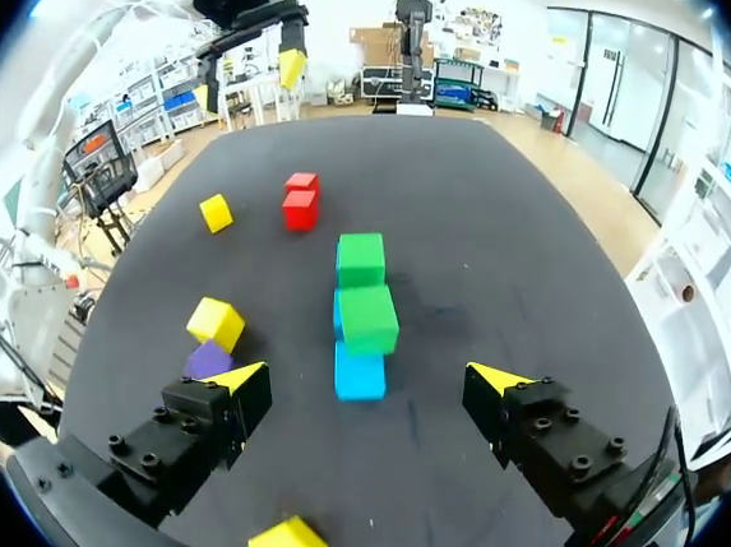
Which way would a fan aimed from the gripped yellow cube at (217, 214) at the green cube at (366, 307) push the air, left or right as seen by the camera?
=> right
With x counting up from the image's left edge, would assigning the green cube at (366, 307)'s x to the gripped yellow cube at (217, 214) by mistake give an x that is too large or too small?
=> too large
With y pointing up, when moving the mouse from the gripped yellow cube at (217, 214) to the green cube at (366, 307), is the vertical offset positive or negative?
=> negative
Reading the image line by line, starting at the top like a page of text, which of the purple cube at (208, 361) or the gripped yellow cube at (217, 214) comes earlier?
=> the gripped yellow cube
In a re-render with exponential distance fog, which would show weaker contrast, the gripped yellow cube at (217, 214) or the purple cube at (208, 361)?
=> the gripped yellow cube
